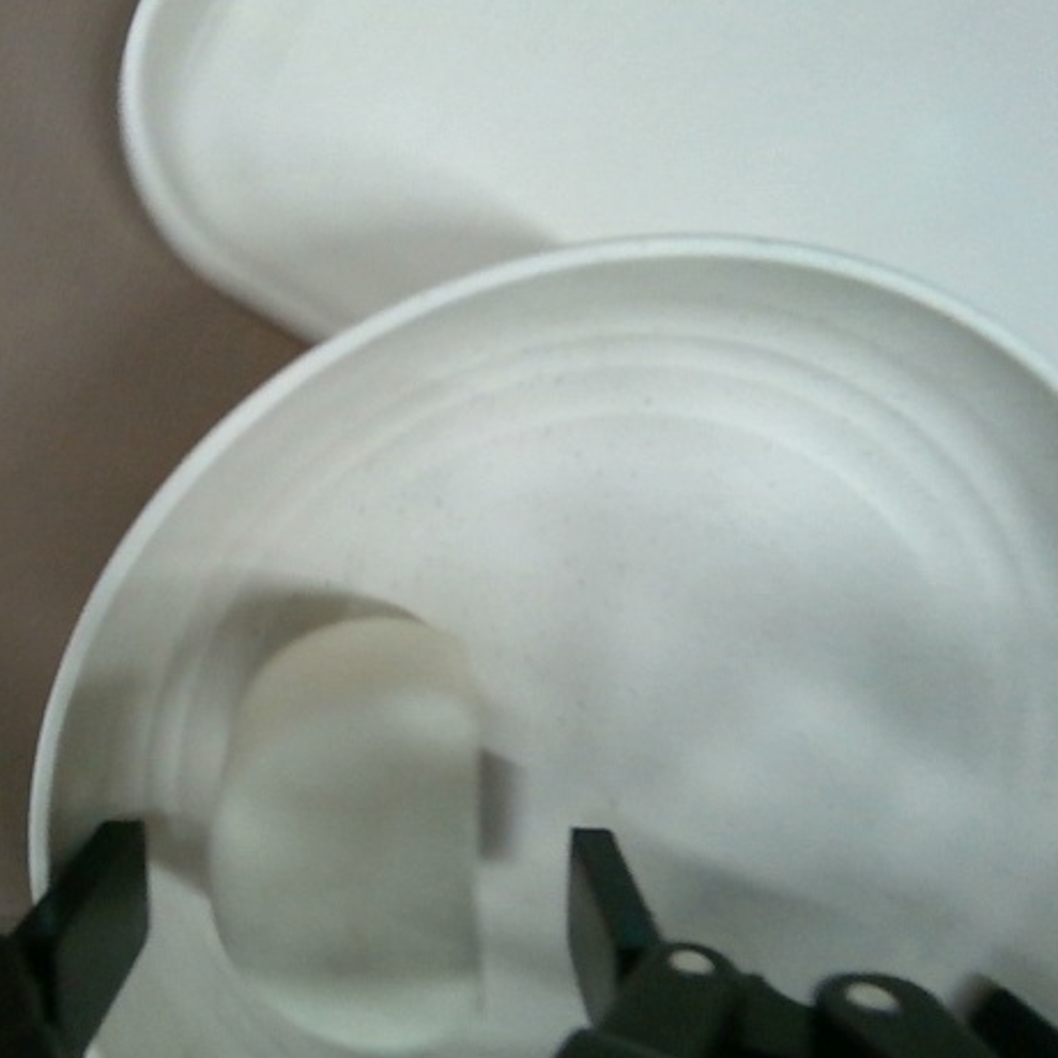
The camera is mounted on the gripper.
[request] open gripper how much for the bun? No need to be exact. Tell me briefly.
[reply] I'd say 4 cm.
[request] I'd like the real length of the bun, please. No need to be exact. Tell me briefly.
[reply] Maybe 7 cm.
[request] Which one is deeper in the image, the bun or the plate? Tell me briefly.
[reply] I'd go with the plate.
